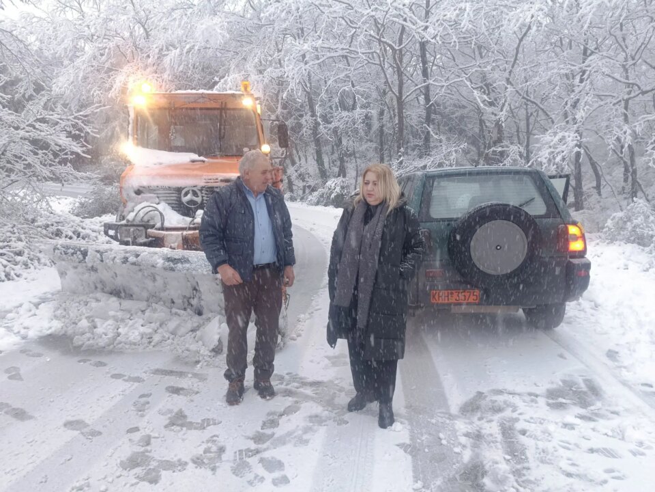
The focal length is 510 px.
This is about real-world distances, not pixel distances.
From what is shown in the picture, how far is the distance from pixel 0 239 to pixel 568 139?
11796 mm

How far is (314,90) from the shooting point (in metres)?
23.3

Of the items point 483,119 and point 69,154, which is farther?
point 483,119

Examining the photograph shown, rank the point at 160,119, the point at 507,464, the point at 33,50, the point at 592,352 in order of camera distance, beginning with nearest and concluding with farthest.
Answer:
1. the point at 507,464
2. the point at 592,352
3. the point at 160,119
4. the point at 33,50

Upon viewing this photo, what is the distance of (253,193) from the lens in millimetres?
3570

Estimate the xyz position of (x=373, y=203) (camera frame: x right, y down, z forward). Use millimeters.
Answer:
(288, -263, 3186)

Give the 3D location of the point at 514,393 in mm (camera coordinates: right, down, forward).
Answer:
(1334, 1056, 3635)

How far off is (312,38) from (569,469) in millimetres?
17733

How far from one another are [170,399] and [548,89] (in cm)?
1451

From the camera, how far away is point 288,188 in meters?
28.7

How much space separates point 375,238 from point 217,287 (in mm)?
2158

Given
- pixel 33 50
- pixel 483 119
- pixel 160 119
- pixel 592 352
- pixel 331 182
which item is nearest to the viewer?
pixel 592 352

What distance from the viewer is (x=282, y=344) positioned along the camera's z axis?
472cm

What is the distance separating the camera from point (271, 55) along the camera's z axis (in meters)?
21.1

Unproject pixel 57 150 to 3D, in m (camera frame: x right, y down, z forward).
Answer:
(-4.25, -1.50, 8.02)

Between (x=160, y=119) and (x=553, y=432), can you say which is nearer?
(x=553, y=432)

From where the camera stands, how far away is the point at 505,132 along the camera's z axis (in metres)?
20.3

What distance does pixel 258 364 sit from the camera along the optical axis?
3.76 metres

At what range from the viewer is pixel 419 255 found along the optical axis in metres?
3.21

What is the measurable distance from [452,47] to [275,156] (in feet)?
43.2

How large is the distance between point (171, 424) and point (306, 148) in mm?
26107

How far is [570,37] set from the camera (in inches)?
545
